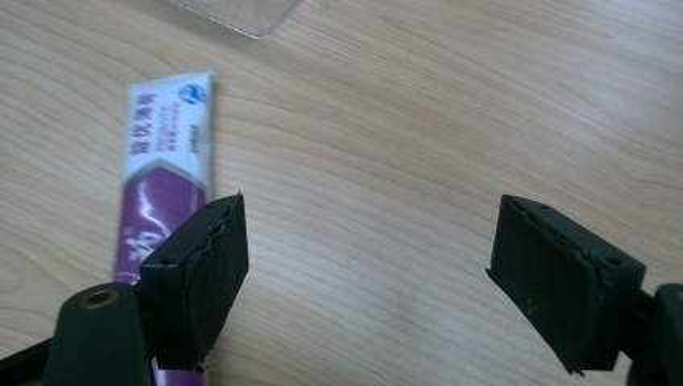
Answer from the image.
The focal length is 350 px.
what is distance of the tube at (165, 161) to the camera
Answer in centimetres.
15.3cm

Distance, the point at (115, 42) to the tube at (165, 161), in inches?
4.2in

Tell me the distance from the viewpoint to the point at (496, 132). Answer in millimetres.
193mm

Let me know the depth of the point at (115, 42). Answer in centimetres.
20.4cm

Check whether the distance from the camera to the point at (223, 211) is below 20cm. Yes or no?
yes

